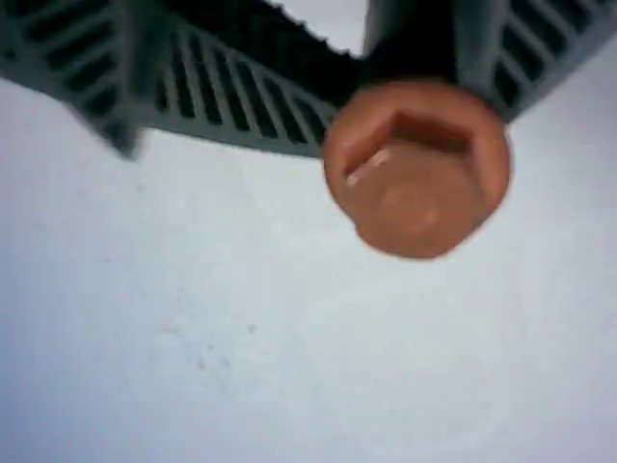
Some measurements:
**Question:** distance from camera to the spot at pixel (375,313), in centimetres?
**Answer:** About 23.4 centimetres

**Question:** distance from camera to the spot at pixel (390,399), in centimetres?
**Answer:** About 22.5 centimetres

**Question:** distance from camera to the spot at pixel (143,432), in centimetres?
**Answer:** About 18.1 centimetres

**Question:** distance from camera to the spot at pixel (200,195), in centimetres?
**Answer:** About 21.7 centimetres

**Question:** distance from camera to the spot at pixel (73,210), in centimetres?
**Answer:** About 19.4 centimetres

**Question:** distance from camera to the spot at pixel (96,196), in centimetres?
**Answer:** About 19.9 centimetres

